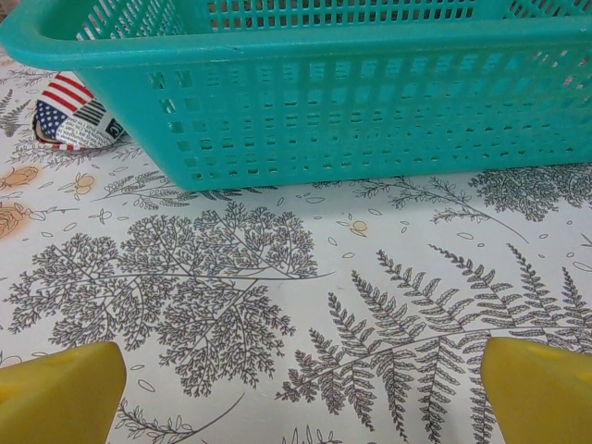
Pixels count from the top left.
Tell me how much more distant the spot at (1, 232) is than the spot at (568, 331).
4 cm
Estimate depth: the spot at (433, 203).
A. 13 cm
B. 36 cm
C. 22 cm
C. 22 cm
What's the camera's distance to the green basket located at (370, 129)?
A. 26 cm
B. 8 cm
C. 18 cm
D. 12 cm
C. 18 cm
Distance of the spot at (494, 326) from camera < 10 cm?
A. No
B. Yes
A. No
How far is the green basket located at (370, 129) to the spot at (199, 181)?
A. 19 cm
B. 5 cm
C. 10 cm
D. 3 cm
C. 10 cm
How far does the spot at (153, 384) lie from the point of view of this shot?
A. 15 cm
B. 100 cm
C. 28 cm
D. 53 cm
A. 15 cm
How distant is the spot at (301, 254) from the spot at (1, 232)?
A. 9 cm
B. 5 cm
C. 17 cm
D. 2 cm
C. 17 cm
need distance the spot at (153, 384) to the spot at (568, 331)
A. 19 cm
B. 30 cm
A. 19 cm
